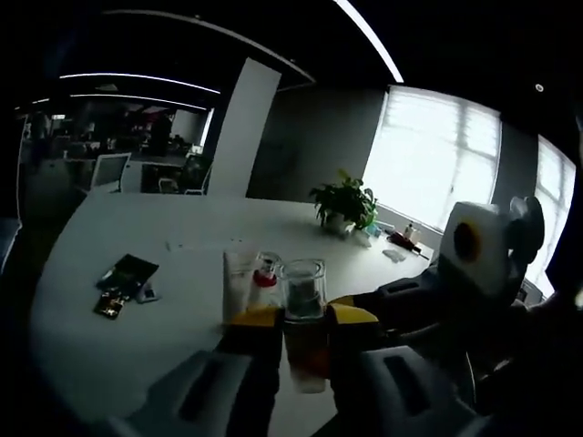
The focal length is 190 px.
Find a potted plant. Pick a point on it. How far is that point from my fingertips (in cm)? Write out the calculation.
Where the fingertips would meet: pixel (291, 292), depth ≈ 12.4 cm
Potted plant: pixel (347, 204), depth ≈ 103.0 cm
Forward = object depth - fingertip depth = 103.0 - 12.4 = 90.6 cm
Right of the fingertips ≈ 29.2 cm
Down from the fingertips ≈ -12.8 cm
Straight-line distance = √(forward² + right² + down²) = √(90.6² + 29.2² + (-12.8)²) = 96.0 cm
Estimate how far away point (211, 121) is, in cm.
274.9
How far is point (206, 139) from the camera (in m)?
2.852
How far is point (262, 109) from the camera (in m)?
2.757
